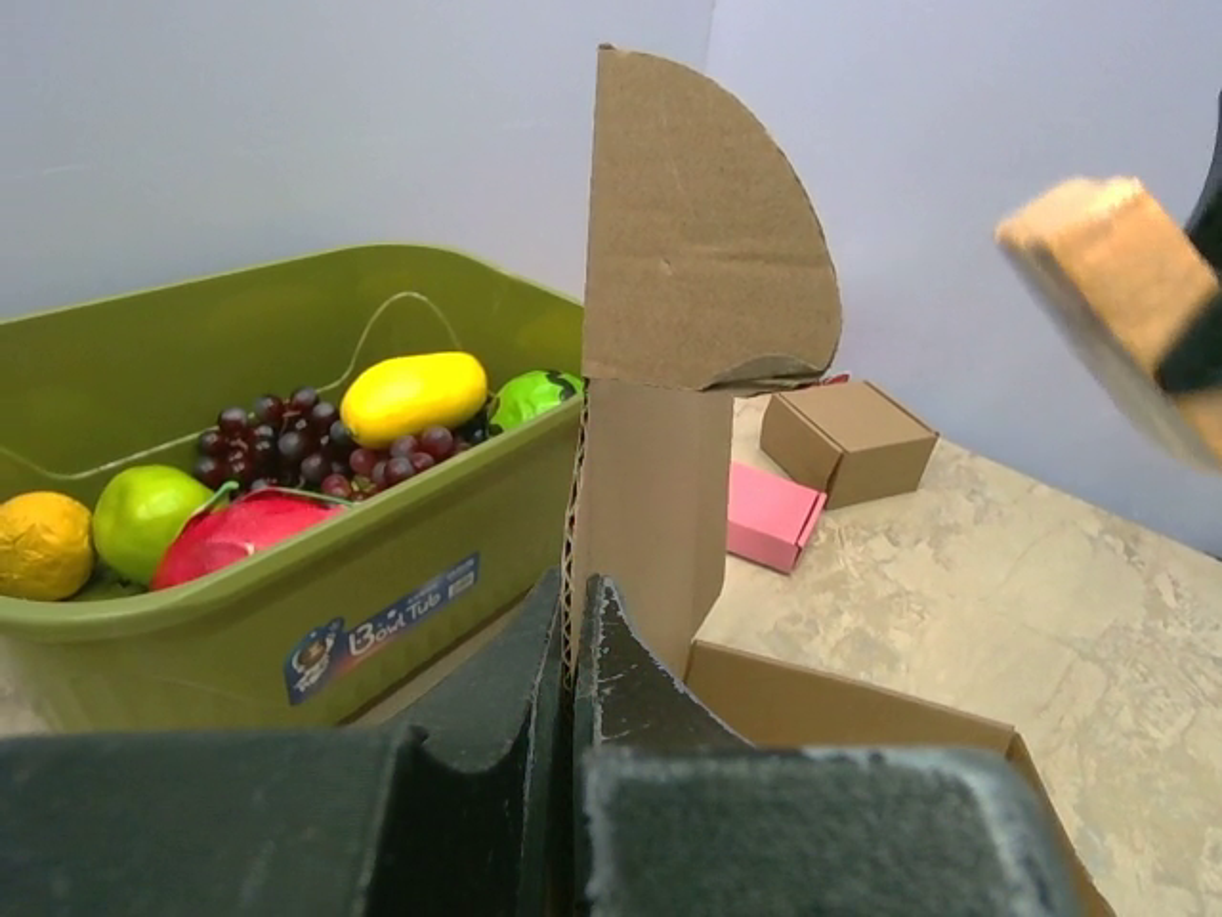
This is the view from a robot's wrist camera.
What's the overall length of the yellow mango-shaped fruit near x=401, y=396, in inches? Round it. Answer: 4
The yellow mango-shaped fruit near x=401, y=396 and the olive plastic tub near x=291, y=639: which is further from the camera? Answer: yellow mango-shaped fruit
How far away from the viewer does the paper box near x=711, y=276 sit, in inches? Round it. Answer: 5
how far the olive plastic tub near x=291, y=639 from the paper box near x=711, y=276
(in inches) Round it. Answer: 11
